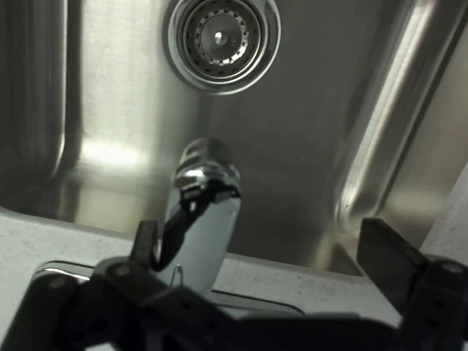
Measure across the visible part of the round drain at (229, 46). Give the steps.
Real span ~ 11.6 cm
Endpoints: (168, 46), (277, 46)
Span in pixels = 277 - 168 = 109 px
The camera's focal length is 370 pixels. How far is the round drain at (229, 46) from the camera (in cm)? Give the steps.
Depth = focal length * real span / span in pixels = 370 * 11.6 / 109 = 39.4 cm
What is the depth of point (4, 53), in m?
0.36
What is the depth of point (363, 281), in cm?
31.5
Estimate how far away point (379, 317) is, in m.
0.33
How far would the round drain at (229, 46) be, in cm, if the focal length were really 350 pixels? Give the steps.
Depth = focal length * real span / span in pixels = 350 * 11.6 / 109 = 37.2 cm
